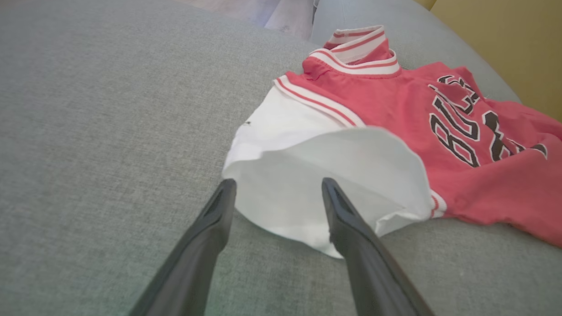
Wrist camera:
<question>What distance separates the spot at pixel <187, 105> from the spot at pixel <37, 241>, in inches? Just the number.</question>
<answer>4.3</answer>
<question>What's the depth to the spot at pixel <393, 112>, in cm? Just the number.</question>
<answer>19.9</answer>
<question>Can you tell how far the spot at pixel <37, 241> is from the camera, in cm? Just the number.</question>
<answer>8.9</answer>
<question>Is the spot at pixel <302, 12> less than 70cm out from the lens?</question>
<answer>no</answer>
